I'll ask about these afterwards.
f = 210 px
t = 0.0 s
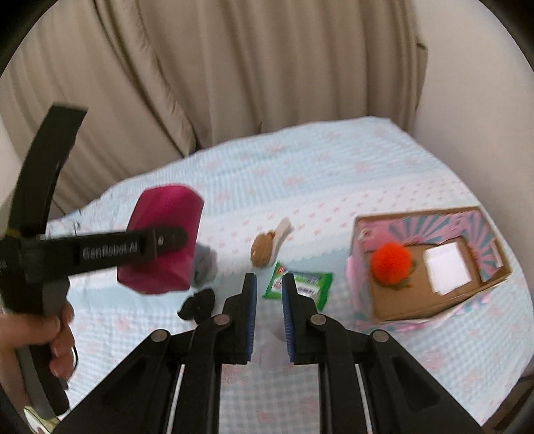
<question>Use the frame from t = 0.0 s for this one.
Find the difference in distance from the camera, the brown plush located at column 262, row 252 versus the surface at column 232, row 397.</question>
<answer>137 mm</answer>
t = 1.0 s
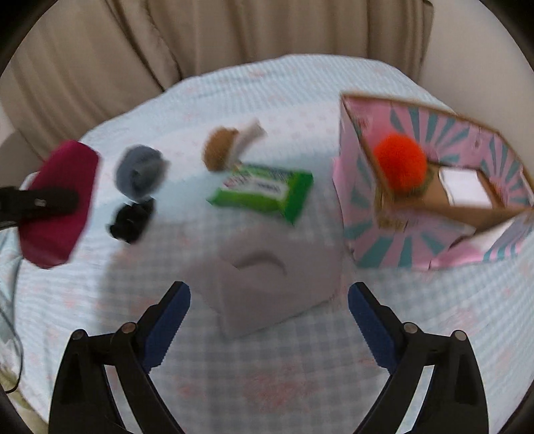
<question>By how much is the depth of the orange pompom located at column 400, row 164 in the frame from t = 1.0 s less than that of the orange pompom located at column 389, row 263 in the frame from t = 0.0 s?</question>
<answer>106 mm</answer>
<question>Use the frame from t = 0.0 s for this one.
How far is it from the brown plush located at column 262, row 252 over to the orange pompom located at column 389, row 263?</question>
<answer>222 mm</answer>
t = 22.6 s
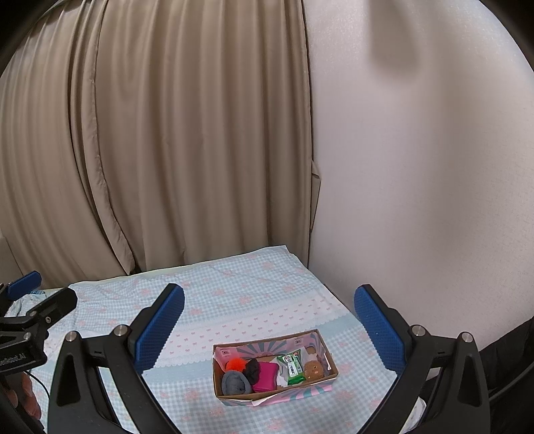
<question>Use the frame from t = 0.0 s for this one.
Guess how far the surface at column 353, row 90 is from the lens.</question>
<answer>655 mm</answer>
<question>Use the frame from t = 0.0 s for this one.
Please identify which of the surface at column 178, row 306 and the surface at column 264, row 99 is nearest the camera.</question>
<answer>the surface at column 178, row 306</answer>
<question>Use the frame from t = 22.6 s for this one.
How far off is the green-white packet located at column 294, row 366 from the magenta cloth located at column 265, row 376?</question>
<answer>81 mm</answer>
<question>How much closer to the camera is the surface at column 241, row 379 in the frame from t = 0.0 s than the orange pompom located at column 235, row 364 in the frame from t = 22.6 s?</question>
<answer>209 mm</answer>
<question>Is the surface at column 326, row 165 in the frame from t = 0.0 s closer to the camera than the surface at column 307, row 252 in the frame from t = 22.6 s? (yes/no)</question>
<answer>yes</answer>
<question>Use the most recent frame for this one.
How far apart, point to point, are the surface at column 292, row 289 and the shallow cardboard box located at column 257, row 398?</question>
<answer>496 mm</answer>
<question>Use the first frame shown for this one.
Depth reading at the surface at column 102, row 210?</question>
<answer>519 mm</answer>
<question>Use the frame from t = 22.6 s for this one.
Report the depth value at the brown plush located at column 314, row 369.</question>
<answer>459 mm</answer>
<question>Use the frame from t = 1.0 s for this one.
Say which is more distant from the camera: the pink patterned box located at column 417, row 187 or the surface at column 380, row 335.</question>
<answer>the pink patterned box located at column 417, row 187</answer>
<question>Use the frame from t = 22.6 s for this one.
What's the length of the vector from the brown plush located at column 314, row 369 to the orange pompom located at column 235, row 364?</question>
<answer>217 mm</answer>
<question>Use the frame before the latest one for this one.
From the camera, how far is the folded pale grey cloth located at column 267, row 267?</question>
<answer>202 mm</answer>
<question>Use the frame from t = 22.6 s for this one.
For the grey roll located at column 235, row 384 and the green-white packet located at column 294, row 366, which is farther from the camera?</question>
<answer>the green-white packet</answer>
